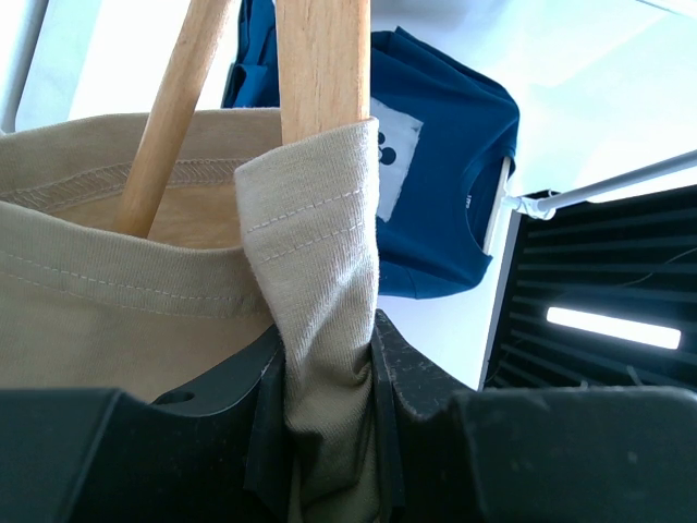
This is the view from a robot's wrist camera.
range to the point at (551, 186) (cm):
159.5
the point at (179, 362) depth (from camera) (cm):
12.9
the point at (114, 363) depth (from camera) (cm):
12.9
